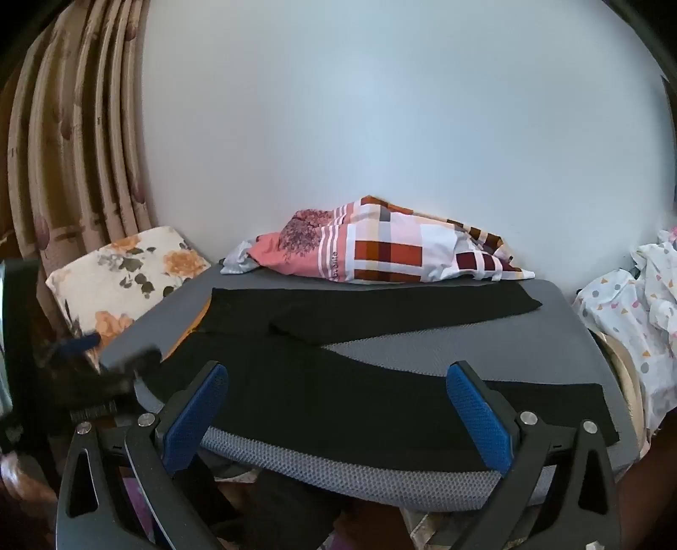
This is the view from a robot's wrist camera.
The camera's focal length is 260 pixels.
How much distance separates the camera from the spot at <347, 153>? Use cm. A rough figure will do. roughly 69 cm
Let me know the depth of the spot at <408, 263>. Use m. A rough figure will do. roughly 0.61 m
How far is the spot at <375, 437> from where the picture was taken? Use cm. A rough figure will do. roughly 29 cm
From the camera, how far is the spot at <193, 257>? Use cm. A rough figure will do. roughly 90 cm
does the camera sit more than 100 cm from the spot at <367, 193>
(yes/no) no
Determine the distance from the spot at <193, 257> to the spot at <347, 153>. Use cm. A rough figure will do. roughly 69 cm
